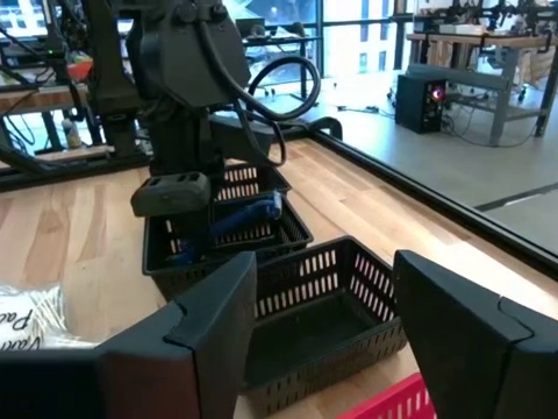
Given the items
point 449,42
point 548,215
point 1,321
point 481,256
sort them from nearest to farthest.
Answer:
point 1,321 → point 481,256 → point 548,215 → point 449,42

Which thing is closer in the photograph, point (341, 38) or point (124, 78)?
point (124, 78)

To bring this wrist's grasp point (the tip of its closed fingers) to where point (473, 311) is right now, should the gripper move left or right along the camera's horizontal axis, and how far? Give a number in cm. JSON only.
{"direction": "right", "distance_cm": 1.9}

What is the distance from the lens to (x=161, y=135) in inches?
12.97

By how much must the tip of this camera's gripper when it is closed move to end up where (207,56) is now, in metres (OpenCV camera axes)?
(-0.064, -0.121, 0.147)

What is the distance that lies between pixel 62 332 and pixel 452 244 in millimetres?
398

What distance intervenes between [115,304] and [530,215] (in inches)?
90.63

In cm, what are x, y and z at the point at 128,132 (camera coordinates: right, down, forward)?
(-26.5, -13.7, 67.9)

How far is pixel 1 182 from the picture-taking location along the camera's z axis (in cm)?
63.5

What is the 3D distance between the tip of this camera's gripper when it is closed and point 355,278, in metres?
0.252

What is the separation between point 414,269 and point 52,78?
1899mm

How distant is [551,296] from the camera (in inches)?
13.28

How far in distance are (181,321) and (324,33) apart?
506.3 centimetres

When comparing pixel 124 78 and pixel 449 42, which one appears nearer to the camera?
pixel 124 78

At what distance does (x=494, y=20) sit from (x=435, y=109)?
948mm

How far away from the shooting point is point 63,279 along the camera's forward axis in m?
0.413

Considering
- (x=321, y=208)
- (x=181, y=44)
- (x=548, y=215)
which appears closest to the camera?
(x=181, y=44)

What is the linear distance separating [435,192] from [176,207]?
0.365m

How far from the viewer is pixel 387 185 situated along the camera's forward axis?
0.575m

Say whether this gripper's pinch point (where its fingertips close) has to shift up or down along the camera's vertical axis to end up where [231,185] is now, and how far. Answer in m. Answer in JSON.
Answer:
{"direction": "up", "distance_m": 0.052}

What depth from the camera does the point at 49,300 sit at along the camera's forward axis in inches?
13.63

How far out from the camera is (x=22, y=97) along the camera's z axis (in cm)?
145.7

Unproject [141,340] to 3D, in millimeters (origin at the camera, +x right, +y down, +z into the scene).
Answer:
(-22, 21, 60)

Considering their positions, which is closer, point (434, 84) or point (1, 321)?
point (1, 321)

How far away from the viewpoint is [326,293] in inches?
13.99

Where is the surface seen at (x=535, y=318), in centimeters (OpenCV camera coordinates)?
(4.5, 1.9, 6.4)

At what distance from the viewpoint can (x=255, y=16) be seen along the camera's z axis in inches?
162.38
